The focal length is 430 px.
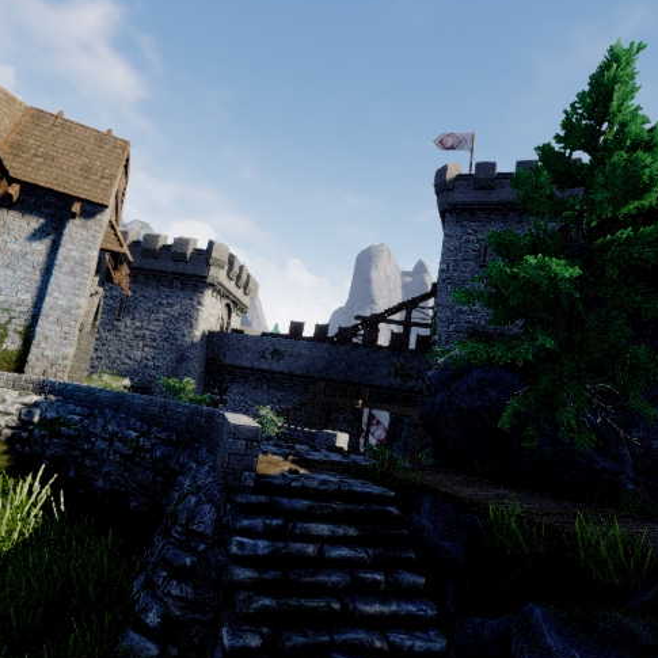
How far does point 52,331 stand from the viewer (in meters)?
12.6

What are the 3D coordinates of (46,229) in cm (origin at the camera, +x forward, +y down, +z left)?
(1298, -292, 833)

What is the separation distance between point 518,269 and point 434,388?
429 centimetres

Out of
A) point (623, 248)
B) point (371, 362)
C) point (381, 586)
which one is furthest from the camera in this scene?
point (371, 362)

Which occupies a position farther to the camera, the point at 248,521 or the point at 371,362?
the point at 371,362

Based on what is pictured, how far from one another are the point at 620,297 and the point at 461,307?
802 inches

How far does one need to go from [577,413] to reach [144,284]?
3328 cm

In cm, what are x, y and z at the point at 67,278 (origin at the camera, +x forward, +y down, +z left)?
(1291, -147, 769)

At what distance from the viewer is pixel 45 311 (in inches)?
496

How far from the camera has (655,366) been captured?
698cm

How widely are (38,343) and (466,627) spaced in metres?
12.8

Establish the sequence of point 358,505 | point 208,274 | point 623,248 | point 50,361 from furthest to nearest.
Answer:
point 208,274 → point 50,361 → point 623,248 → point 358,505

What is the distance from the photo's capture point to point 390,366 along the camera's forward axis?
1223 inches

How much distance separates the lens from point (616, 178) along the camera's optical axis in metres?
7.84

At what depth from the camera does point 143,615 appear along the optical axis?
478cm

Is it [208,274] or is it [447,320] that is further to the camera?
[208,274]

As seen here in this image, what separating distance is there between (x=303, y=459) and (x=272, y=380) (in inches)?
1013

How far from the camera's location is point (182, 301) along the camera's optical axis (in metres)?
34.2

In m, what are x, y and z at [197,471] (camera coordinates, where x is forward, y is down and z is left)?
(6.90, 2.26, 2.08)

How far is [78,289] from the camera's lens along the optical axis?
42.6ft

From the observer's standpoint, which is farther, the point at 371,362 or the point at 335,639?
the point at 371,362

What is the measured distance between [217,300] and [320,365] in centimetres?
1073

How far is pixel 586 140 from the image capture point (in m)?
8.95
